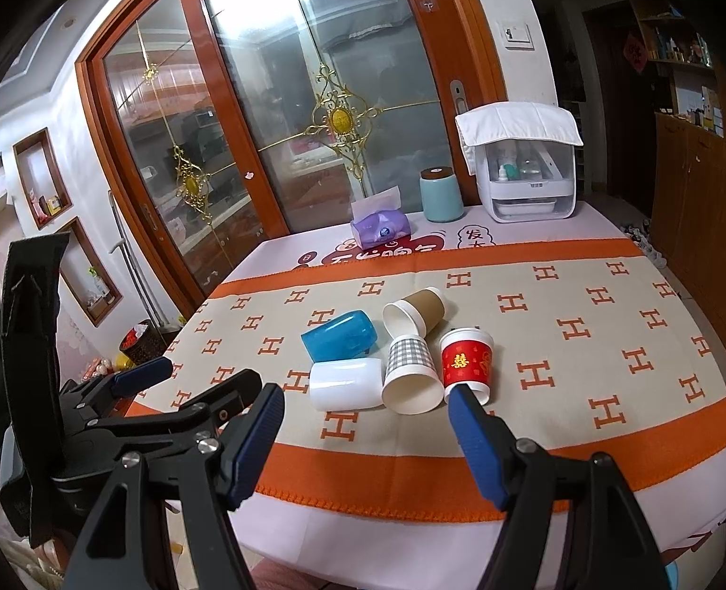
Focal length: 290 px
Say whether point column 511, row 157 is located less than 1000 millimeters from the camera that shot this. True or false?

True.

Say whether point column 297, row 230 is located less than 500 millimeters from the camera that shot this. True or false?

False.

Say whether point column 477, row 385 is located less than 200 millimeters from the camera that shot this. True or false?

False.

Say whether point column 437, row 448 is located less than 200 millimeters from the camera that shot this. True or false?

False.

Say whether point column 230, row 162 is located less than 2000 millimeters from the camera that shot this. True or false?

True.

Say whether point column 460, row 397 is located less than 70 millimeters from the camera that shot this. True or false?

False.

